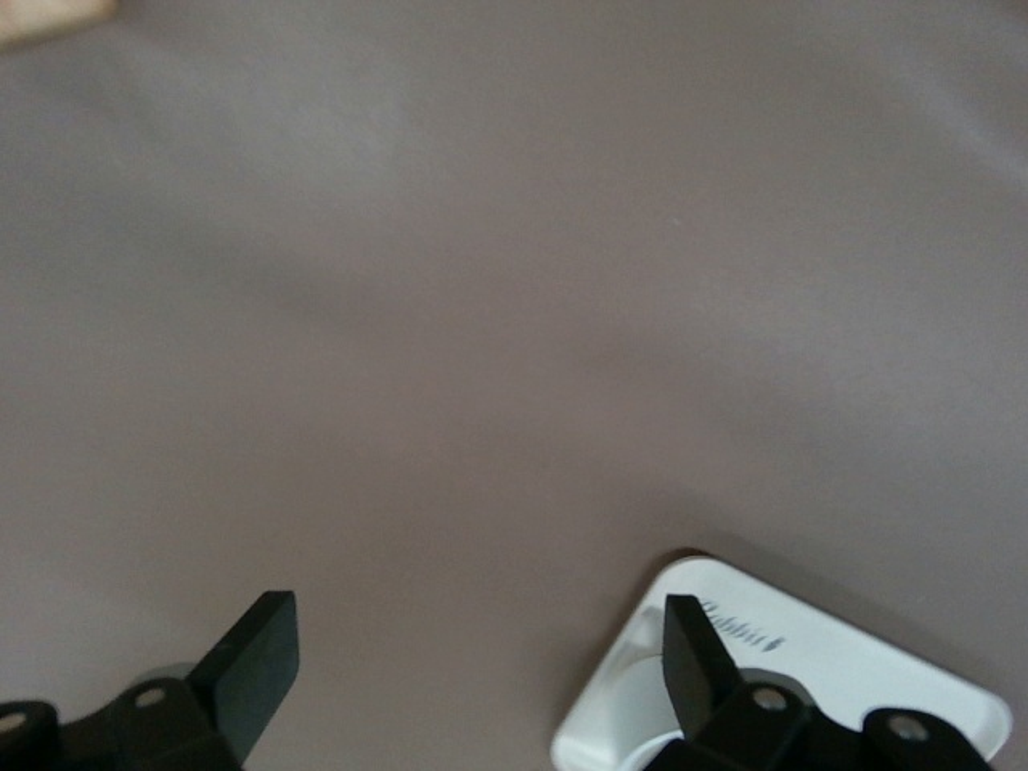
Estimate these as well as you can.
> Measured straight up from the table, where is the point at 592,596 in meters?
0.000 metres.
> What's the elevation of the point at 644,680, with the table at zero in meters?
0.028 metres.
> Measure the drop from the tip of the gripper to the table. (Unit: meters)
0.279 metres.
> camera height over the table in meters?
0.424 metres.
